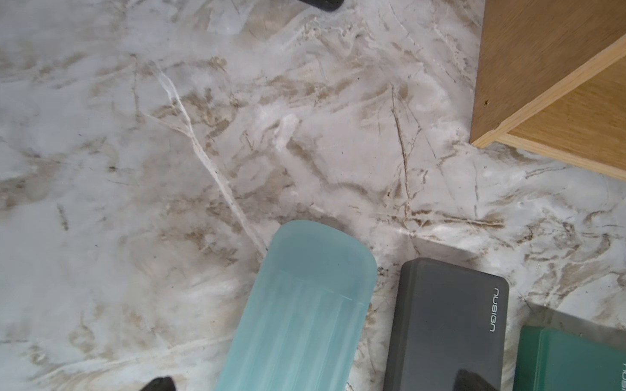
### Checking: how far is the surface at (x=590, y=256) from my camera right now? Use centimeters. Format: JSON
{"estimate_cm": 23.2}

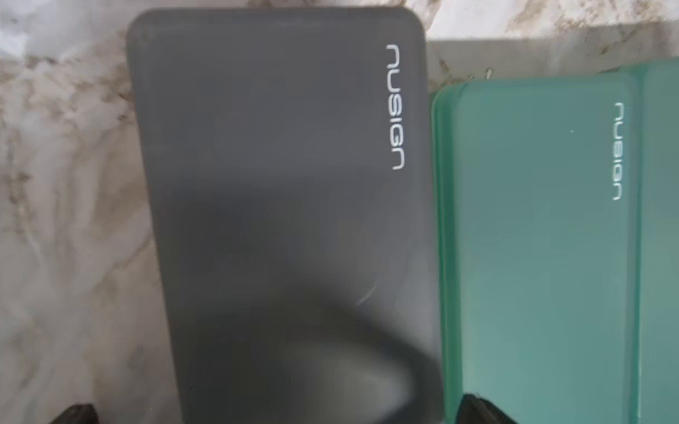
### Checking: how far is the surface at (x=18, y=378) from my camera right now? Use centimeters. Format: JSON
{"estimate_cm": 8.1}

